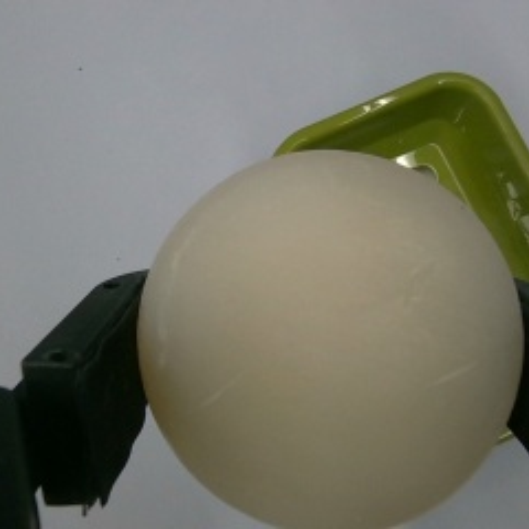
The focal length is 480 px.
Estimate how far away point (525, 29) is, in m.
0.217
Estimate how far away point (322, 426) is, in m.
0.075
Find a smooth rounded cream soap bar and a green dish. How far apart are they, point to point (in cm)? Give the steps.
Smooth rounded cream soap bar: at (331, 340), depth ≈ 7.4 cm
Green dish: at (435, 126), depth ≈ 19.6 cm
Difference across the image ≈ 8.9 cm
Depth difference = 19.6 - 7.4 = 12.2 cm
Distance = √(difference across the image² + depth difference²) = √(8.9² + 12.2²) = 15.1 cm
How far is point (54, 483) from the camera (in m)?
0.067
